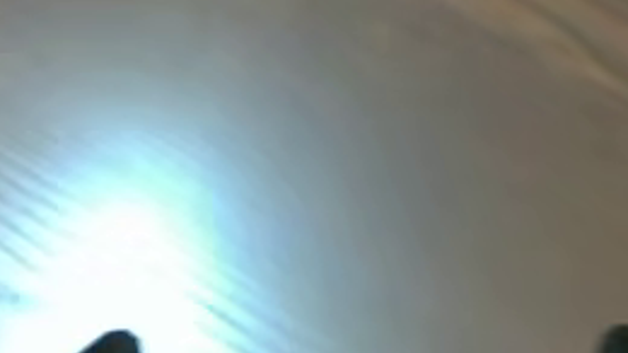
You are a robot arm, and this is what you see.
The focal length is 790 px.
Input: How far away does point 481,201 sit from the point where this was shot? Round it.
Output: 31 cm.
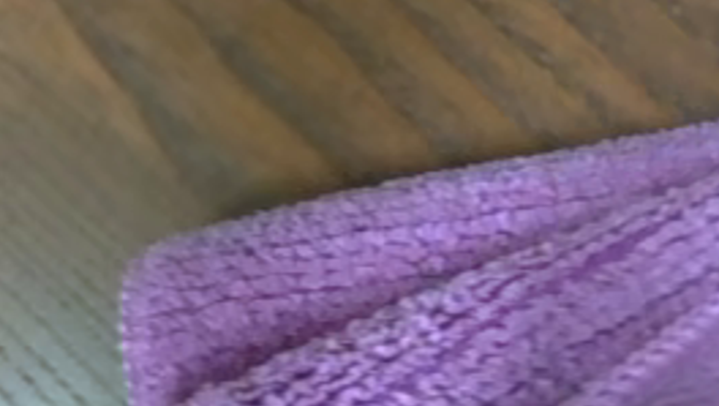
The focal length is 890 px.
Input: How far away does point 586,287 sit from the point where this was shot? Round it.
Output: 12 cm.
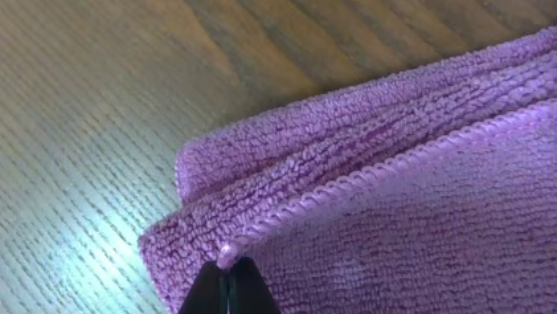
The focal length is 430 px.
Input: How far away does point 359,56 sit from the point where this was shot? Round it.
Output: 16 cm.
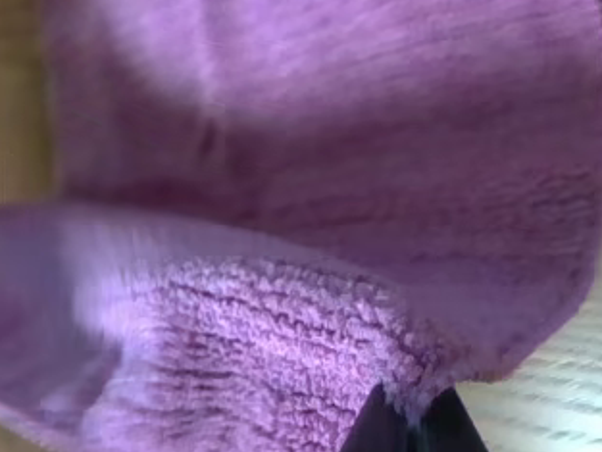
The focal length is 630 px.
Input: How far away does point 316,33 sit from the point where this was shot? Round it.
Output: 21 cm.
